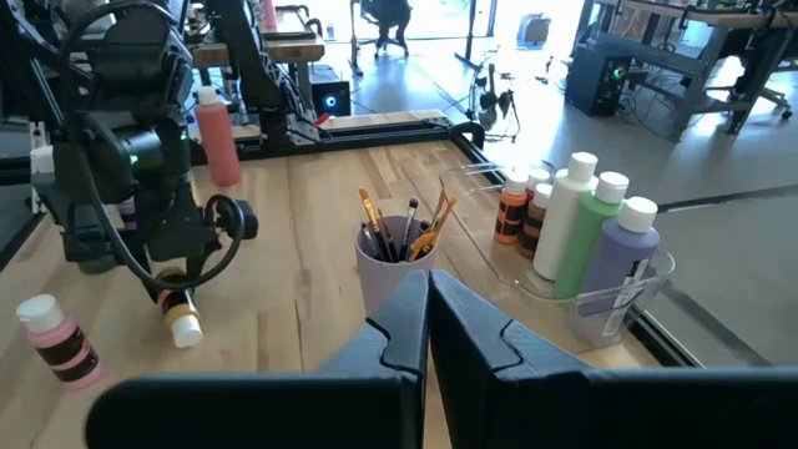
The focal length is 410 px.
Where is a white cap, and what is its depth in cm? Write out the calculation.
Location: (639, 211)
Edge pixels: (630, 231), (644, 199)
Size in the image = sqrt((644 - 630)^2 + (231 - 199)^2) = 35 px
Physical size: about 3.2 cm
Depth = focal length * physical size / size in the image = 410 * 3.2 / 35 = 37.5 cm
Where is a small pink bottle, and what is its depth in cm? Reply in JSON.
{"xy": [56, 337], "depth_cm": 35.2}
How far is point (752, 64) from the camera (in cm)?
274.6
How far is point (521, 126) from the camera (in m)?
3.032
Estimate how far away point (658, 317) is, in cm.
153.9
